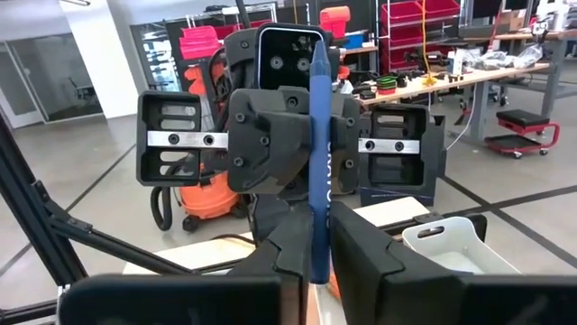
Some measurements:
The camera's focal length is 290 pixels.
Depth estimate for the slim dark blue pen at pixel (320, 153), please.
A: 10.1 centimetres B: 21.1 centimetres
A
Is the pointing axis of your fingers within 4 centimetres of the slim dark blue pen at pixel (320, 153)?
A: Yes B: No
A
